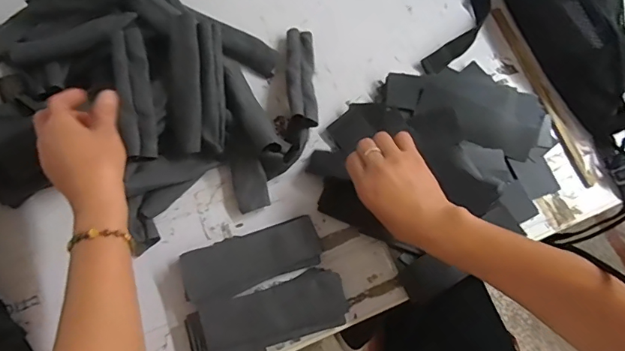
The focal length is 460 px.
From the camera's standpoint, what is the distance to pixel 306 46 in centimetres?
61.1

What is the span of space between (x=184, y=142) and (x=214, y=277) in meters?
0.155

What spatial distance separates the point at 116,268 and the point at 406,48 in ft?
1.499

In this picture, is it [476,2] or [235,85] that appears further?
[476,2]

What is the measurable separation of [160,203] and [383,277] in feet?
0.885

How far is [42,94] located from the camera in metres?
0.524

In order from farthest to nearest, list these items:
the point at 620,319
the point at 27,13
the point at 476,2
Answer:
1. the point at 476,2
2. the point at 27,13
3. the point at 620,319

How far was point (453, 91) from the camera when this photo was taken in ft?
1.943

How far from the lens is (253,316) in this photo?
0.475 meters

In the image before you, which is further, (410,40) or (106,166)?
(410,40)

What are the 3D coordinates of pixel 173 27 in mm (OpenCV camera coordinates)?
(-152, -161, 509)

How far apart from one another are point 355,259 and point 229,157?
0.188 m

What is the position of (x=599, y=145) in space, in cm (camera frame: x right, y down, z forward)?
(36.4, -3.7, 60.0)

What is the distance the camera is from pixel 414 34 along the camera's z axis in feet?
2.103

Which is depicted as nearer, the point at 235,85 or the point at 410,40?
the point at 235,85

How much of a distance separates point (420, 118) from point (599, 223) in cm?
25.8

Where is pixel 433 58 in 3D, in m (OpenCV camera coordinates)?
(0.160, -0.154, 0.629)

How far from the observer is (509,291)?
41.5cm

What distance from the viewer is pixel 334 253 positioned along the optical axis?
532mm

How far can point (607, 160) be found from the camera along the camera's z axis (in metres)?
0.596

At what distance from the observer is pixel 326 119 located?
0.600 metres

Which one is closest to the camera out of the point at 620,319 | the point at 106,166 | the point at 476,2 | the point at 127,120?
the point at 620,319

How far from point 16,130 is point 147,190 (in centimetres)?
16.6
